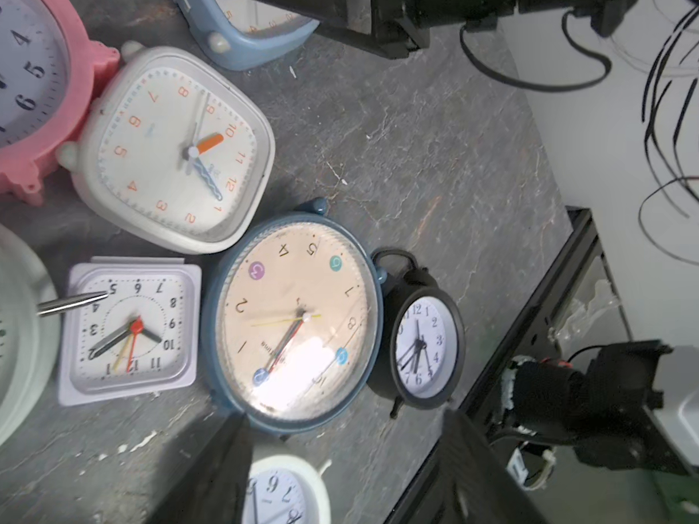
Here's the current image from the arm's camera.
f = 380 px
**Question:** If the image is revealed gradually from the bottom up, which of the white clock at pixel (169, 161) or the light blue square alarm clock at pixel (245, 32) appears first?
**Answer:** The white clock.

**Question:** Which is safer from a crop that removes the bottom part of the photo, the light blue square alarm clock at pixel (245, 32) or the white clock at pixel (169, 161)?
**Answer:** The light blue square alarm clock.

